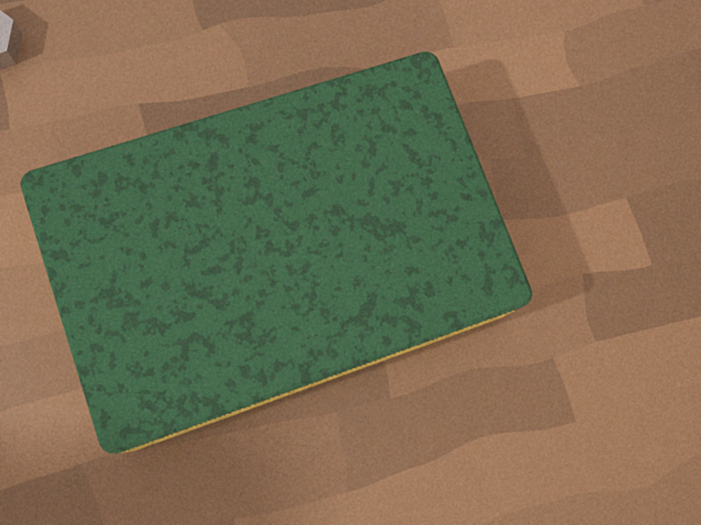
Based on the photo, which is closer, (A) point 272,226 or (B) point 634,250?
(A) point 272,226

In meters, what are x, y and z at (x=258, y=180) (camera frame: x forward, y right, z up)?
(0.205, -0.023, 0.020)

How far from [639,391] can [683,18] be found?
116mm

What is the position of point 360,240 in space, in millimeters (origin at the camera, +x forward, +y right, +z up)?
(204, 2, 6)

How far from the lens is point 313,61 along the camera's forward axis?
0.789 feet

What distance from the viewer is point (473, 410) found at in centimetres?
22.4

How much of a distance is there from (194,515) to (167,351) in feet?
0.16

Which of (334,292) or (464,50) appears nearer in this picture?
(334,292)

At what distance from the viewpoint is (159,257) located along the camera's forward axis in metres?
0.20

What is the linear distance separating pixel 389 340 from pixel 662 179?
0.10 meters

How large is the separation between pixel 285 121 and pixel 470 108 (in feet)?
0.20

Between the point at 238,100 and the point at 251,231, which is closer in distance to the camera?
the point at 251,231

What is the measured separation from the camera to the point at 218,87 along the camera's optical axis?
23.6 cm

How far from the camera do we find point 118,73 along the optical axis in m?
0.23

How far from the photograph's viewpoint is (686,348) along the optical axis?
233mm

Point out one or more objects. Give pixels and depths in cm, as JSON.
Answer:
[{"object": "sponge", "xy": [270, 249], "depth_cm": 20.2}]

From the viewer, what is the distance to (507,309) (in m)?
0.20

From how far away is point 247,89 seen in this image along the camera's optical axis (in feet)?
0.78
